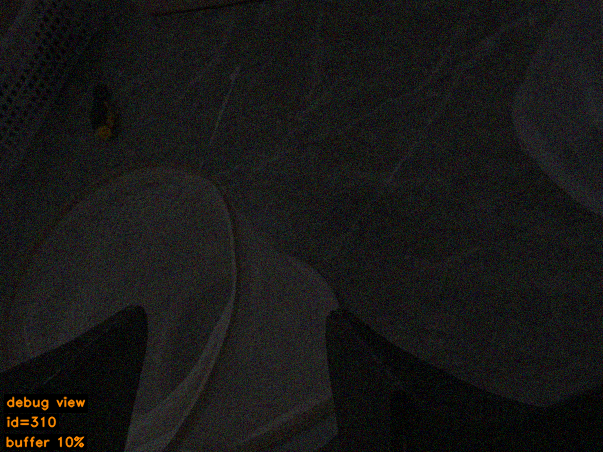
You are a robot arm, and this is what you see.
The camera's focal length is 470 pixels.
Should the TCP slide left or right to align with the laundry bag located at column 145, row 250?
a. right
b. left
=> b
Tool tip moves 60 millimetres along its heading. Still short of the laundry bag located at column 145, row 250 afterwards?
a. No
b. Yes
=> b
